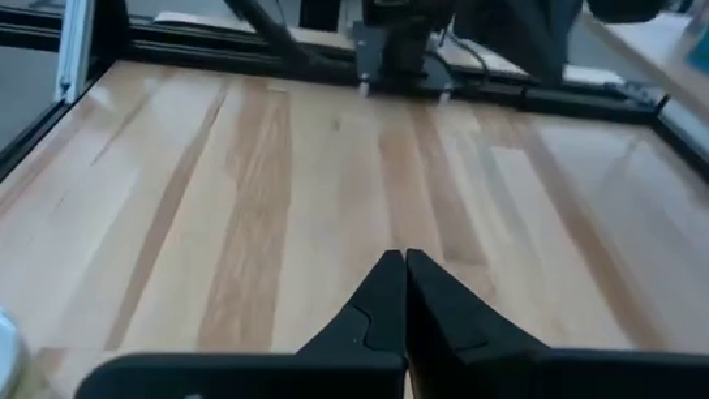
pixel x=467, y=267 camera depth:
13.8 inches
pixel x=572, y=177 distance to camera:
18.6 inches
viewer distance to pixel x=205, y=247:
12.9 inches
